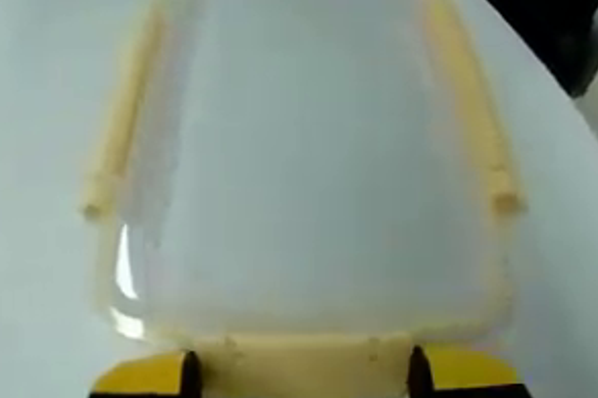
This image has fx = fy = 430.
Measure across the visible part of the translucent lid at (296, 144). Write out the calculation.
Physical size: about 13.5 cm
Edges: (129, 144), (466, 144)
Size in the image = 466 - 129 = 337 px
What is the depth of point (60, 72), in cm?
19.1
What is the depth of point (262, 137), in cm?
16.5
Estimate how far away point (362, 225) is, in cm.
14.4
